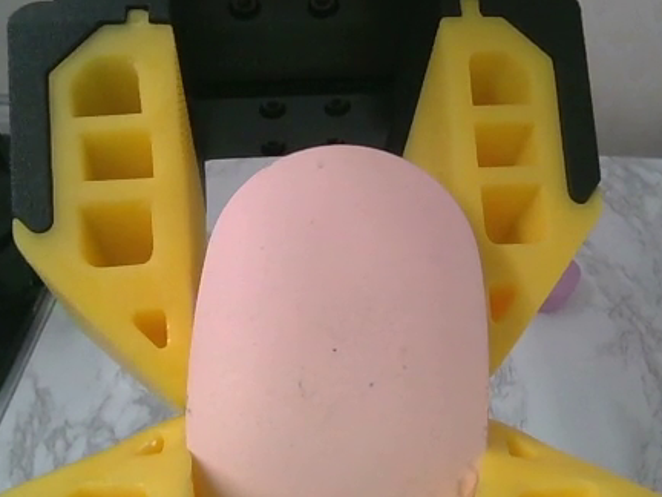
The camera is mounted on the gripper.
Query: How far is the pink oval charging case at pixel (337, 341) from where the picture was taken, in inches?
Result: About 3.1 in
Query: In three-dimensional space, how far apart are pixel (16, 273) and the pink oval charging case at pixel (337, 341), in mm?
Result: About 462 mm
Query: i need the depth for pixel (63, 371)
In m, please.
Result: About 0.458 m
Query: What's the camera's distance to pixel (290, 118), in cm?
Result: About 14.7 cm
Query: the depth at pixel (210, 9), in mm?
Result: About 125 mm
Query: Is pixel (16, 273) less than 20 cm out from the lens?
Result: No
